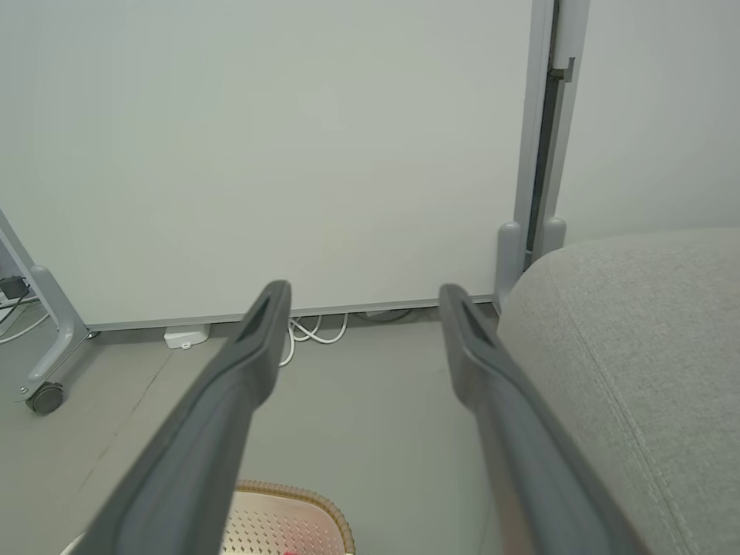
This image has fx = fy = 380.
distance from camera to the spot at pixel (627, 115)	572 millimeters.
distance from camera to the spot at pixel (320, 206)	672 millimeters.
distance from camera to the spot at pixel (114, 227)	700 millimeters.
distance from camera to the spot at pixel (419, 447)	601 millimeters.
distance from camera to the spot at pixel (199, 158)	625 millimeters.
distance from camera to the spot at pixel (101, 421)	708 millimeters.
